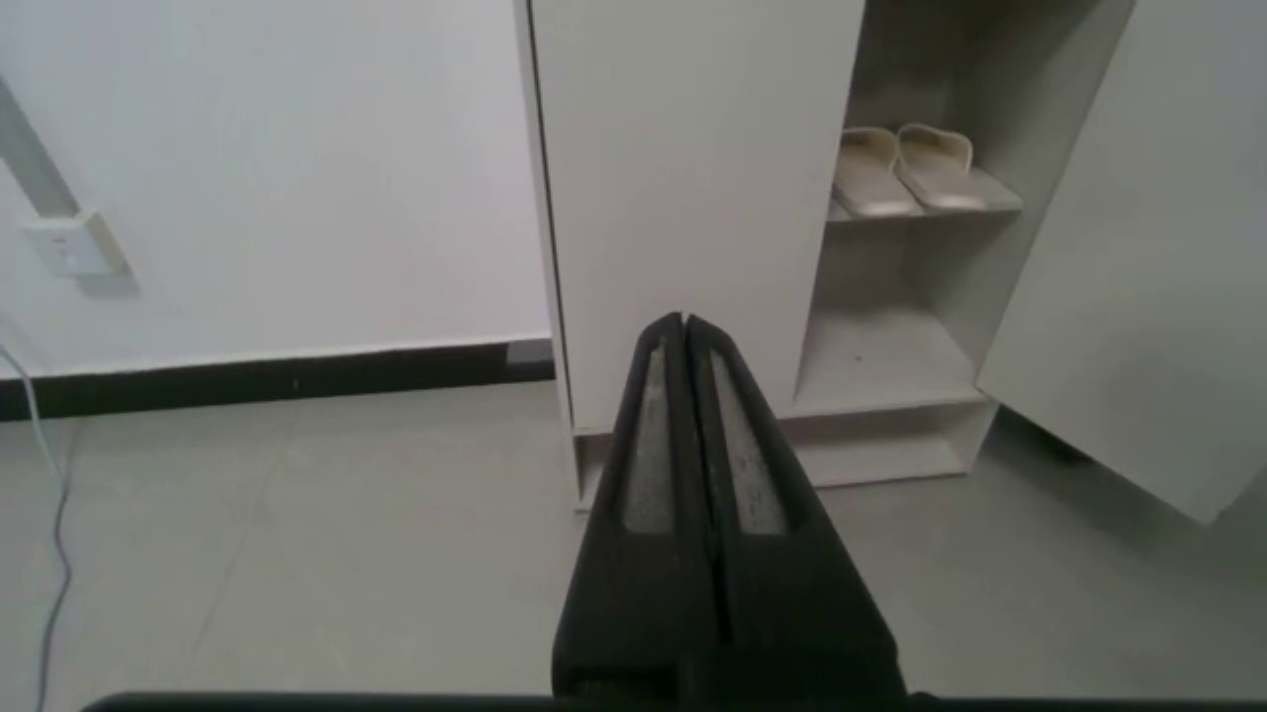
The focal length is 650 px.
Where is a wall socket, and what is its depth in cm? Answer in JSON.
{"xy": [72, 240], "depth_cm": 69.8}
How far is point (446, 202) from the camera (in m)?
0.74
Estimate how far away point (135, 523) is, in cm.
74.2
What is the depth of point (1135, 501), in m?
0.74
